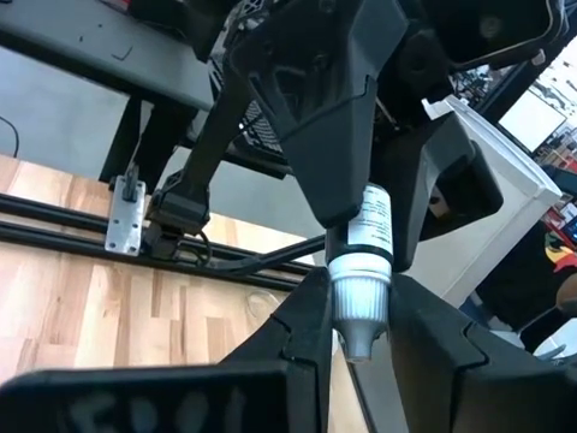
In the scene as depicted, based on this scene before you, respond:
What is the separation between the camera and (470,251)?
430mm

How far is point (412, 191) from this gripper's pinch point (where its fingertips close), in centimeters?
4.2

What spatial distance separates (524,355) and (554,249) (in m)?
2.135

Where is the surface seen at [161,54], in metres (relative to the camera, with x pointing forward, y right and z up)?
(0.944, -0.294, 0.378)

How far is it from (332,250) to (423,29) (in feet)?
0.375

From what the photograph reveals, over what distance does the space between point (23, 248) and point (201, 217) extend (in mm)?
248

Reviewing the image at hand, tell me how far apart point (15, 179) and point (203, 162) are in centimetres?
32.6

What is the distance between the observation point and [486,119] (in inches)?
23.73

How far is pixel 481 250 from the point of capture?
1.396ft

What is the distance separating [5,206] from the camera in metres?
0.606

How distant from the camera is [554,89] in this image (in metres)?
3.357

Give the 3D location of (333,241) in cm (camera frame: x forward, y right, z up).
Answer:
(10.5, 1.2, -0.7)

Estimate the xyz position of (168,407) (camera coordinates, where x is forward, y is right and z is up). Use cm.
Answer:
(3.7, -1.1, -1.8)

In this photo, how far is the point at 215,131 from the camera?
54.8cm

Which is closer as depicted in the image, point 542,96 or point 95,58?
point 95,58

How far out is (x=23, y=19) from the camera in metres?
0.752

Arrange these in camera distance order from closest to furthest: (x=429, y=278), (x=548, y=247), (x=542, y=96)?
(x=429, y=278) → (x=548, y=247) → (x=542, y=96)

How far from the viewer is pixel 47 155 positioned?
1.851m

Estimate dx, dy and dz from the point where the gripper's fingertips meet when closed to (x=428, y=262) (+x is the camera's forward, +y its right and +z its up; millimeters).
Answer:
(343, 146, -35)

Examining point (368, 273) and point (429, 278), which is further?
point (429, 278)

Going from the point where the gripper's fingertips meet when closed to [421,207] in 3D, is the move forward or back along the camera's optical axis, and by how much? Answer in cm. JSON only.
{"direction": "forward", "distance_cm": 2.3}

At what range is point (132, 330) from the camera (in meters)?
0.578

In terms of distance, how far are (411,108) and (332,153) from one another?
0.084 m

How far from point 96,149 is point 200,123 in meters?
1.367

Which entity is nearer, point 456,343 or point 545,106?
point 456,343

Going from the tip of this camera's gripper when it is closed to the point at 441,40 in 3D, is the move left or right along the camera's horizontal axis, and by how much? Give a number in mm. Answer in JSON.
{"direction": "right", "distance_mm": 45}

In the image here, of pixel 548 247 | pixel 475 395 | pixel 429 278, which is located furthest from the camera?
pixel 548 247
